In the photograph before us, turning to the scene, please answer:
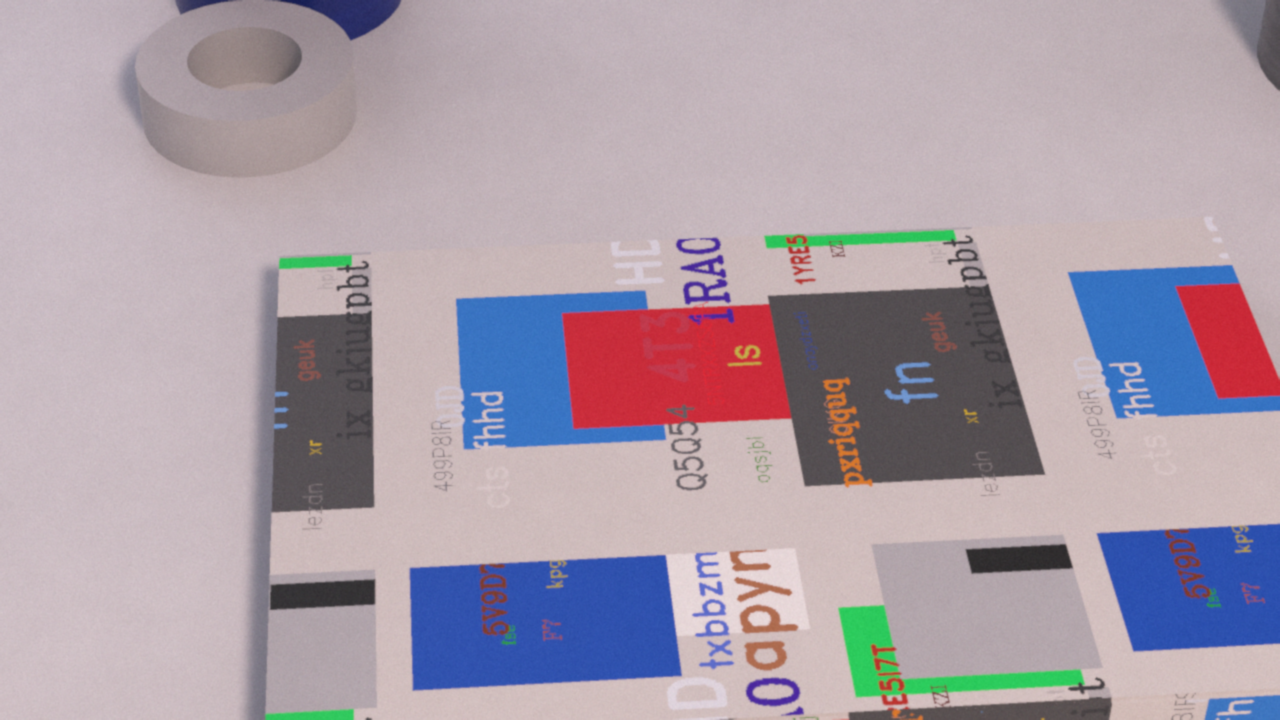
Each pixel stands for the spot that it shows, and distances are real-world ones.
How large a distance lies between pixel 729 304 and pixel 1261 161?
17.5cm

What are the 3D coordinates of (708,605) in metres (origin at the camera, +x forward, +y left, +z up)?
(0.582, -0.015, -0.054)

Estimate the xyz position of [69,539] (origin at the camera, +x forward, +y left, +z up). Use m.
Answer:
(0.618, 0.133, -0.042)

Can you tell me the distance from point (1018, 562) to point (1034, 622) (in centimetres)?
1.9

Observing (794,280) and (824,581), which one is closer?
(824,581)

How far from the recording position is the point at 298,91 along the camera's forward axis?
0.73m

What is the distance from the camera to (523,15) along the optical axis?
31.15 inches

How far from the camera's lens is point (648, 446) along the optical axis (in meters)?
0.62

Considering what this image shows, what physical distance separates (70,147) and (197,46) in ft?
0.15

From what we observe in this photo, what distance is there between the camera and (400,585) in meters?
0.58

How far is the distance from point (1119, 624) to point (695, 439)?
0.11m

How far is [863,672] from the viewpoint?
1.861 feet

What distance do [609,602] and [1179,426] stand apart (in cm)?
14.8

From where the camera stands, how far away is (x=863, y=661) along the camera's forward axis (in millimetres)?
570

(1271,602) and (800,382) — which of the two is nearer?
(1271,602)

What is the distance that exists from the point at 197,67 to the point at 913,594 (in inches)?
11.06

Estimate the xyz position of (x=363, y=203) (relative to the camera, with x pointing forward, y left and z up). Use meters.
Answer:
(0.719, 0.075, 0.043)

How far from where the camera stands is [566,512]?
23.78 inches

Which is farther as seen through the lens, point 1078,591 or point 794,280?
point 794,280

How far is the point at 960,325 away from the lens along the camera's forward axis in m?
0.66

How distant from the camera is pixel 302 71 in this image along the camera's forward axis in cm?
73.3
